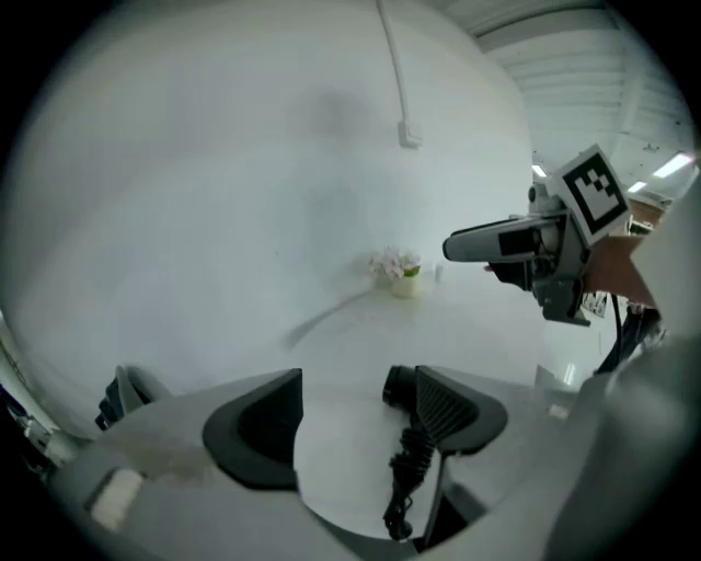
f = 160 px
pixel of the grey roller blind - No grey roller blind visible
camera depth of the spot at pixel (437,194) - 24.3 inches
